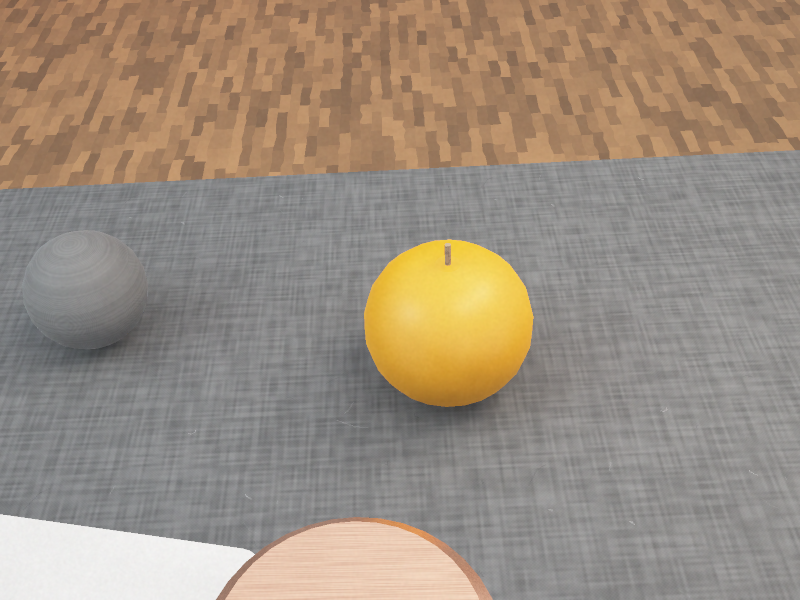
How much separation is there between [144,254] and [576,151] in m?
1.77

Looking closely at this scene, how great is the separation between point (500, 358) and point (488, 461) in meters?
0.05

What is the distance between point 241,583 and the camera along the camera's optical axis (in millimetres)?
228

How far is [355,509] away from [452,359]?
0.240 ft

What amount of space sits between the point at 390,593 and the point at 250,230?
1.043 ft

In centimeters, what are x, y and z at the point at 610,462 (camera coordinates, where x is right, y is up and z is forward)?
(8.9, -6.8, 38.5)

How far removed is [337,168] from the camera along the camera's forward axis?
2132 millimetres

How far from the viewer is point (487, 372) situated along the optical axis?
0.38 metres

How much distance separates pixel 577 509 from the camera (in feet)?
1.21

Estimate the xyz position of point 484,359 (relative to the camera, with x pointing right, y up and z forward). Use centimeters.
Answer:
(3.4, -2.4, 37.1)

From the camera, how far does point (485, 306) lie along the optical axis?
369 mm

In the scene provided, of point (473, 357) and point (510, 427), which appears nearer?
point (473, 357)

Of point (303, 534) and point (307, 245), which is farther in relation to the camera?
point (307, 245)

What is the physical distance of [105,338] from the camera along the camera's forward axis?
0.42 metres

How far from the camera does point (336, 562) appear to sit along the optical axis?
9.11 inches

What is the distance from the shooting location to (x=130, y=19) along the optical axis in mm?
2751

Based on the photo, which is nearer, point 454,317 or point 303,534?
point 303,534

